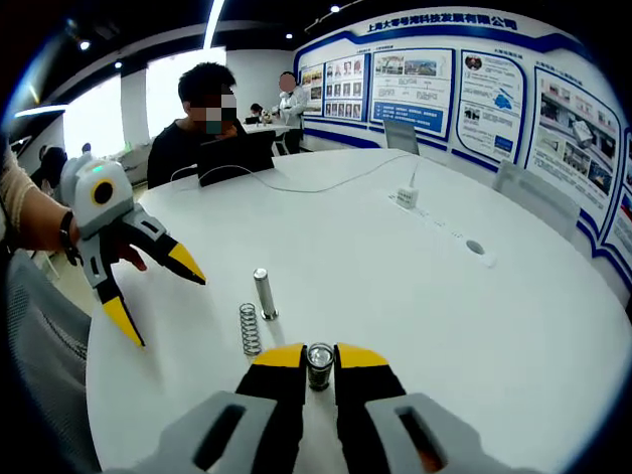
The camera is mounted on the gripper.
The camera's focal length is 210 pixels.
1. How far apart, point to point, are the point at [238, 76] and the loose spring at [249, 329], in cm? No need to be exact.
About 484 centimetres.
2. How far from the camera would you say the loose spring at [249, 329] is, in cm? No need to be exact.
That's 18 centimetres.
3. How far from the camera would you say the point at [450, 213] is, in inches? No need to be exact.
Approximately 16 inches.
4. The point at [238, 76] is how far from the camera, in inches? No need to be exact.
I'd estimate 128 inches.
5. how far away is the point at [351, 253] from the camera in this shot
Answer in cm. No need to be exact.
It's 28 centimetres away.
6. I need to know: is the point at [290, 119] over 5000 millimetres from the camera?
Nope
